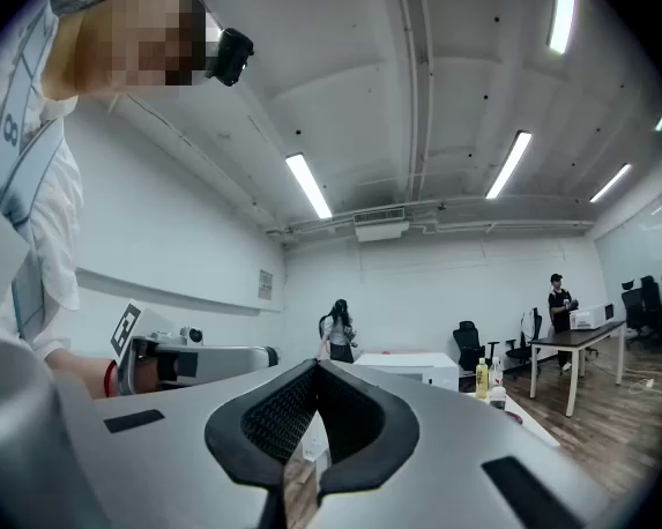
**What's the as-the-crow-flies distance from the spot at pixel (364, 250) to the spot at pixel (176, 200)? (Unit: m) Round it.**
3.5 m

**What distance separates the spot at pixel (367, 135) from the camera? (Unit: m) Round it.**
2.0 m

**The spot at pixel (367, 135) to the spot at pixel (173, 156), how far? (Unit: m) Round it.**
2.6 m

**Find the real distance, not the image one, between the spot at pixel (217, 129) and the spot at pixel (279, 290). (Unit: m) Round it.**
3.1 m

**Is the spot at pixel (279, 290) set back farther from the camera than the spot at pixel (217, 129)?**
yes

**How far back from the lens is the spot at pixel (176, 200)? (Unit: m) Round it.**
1.7 m

